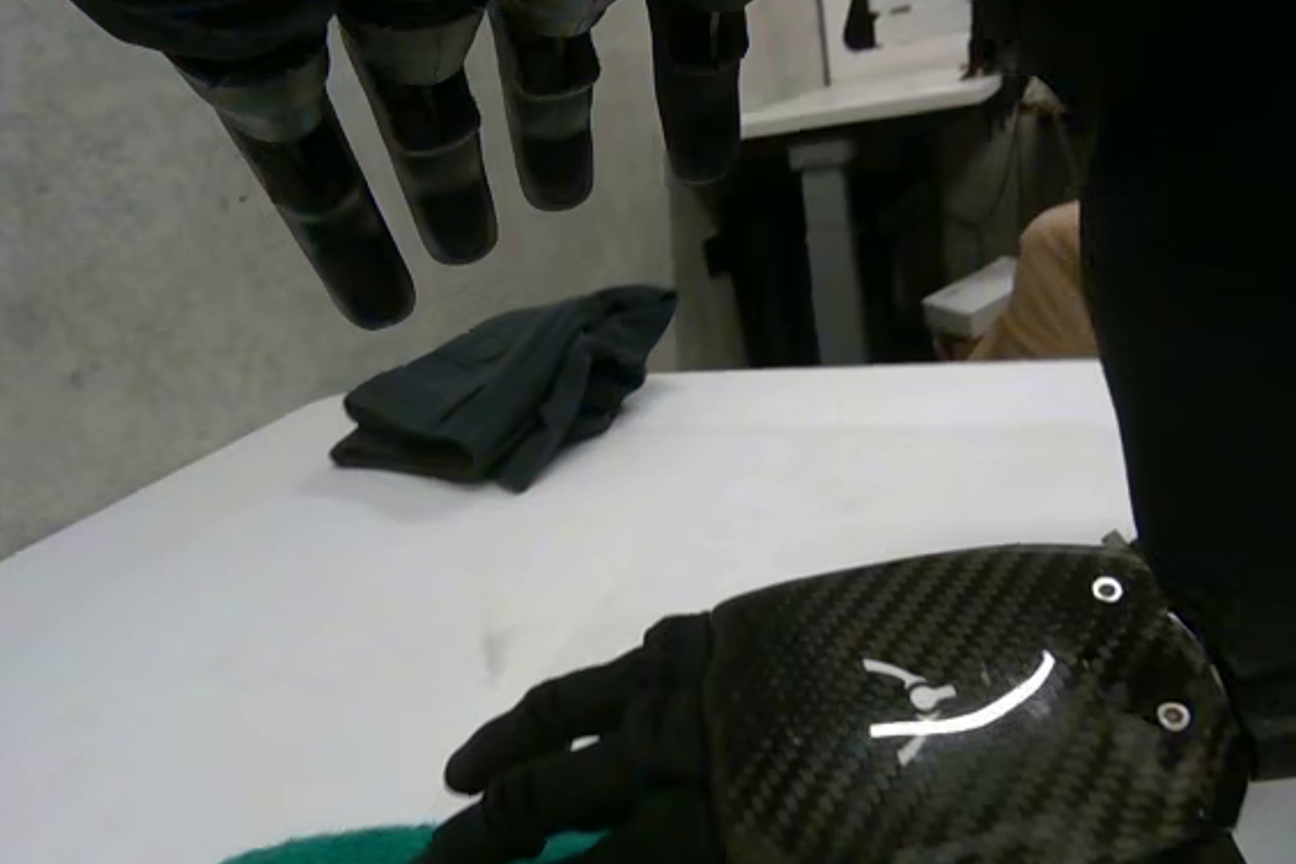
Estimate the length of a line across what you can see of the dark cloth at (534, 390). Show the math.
Real size ≈ 25.0 cm
Edges: (379, 468), (666, 324)
Size in the image = sqrt((666 - 379)^2 + (468 - 324)^2) = 321 px
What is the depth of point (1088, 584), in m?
0.152
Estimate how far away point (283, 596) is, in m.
0.542
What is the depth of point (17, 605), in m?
0.608
